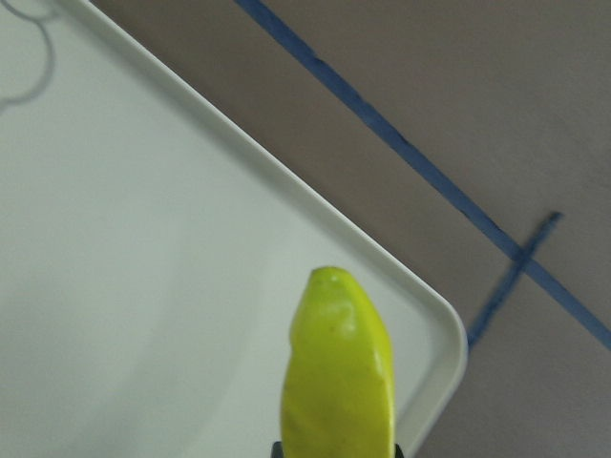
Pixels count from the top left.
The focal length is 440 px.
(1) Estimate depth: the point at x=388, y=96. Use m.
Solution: ~0.247 m
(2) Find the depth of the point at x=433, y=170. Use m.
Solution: ~0.256 m
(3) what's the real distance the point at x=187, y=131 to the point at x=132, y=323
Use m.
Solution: ~0.099 m
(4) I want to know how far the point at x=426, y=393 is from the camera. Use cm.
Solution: ~25.5 cm
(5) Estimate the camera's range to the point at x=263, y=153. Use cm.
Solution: ~22.3 cm
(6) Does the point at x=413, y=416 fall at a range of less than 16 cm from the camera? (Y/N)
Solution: N
